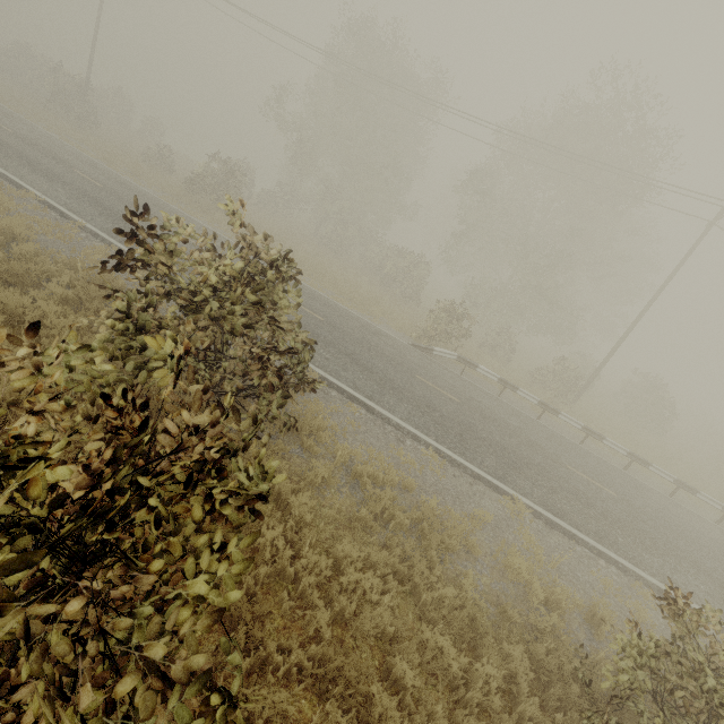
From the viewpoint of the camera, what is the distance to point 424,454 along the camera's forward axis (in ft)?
29.7

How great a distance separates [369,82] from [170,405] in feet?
102

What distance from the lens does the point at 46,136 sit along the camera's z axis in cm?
1944

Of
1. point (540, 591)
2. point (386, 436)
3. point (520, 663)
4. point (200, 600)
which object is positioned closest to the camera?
point (200, 600)

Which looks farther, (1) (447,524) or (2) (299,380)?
(1) (447,524)

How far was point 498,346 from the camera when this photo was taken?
2197cm

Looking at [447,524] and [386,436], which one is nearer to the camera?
[447,524]

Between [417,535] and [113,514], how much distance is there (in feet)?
17.8

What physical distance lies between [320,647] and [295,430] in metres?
3.42

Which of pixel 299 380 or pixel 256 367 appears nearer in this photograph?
pixel 256 367

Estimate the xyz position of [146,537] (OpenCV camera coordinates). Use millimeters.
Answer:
(-1342, 1095, 2254)

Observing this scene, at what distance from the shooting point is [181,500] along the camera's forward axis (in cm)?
241

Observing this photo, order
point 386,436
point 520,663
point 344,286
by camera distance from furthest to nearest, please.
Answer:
point 344,286 > point 386,436 > point 520,663

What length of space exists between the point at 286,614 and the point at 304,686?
810 mm

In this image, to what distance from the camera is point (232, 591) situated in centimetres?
214

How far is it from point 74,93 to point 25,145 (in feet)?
52.8

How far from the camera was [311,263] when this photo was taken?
22328 millimetres

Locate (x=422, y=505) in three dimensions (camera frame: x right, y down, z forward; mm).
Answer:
(1211, 2864, 7246)

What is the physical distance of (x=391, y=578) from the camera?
18.0 ft

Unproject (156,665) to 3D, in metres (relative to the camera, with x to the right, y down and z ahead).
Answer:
(-0.98, 1.44, 1.72)

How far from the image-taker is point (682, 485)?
14.9 meters

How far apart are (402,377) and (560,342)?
2110 centimetres
